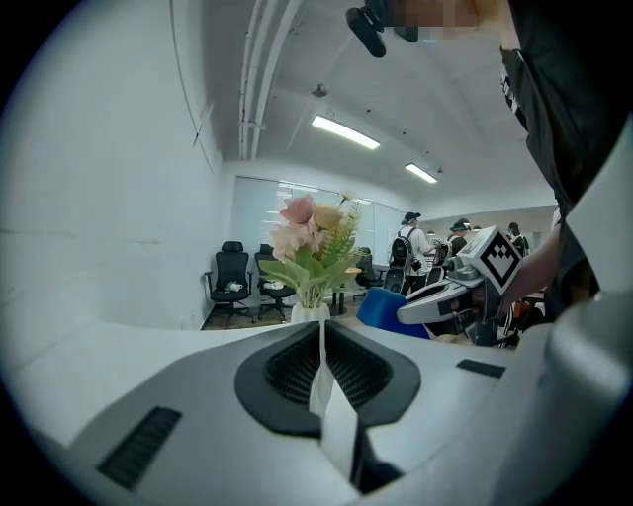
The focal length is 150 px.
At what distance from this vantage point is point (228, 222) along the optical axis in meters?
2.321

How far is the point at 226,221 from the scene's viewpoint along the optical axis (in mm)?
2289

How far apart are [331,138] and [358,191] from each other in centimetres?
140.2

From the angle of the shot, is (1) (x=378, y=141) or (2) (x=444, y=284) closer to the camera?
(2) (x=444, y=284)

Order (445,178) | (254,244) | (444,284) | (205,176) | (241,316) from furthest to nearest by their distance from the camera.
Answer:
(445,178)
(254,244)
(241,316)
(205,176)
(444,284)

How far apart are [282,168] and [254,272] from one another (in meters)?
2.077

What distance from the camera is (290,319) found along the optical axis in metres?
2.114

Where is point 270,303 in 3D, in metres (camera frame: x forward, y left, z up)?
(2.484, 0.838, -0.978)

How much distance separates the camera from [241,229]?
7.955ft

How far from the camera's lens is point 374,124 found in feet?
7.897

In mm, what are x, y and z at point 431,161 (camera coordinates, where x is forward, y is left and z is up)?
(3359, -3294, 2530)

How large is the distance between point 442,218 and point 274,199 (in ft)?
16.606

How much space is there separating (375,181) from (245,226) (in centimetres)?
352.4

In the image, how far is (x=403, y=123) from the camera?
2.381m

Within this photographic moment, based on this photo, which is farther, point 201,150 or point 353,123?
point 353,123

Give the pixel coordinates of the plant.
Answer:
(316, 252)

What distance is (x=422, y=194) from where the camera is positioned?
4418 mm

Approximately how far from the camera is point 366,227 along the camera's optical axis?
363.9 centimetres
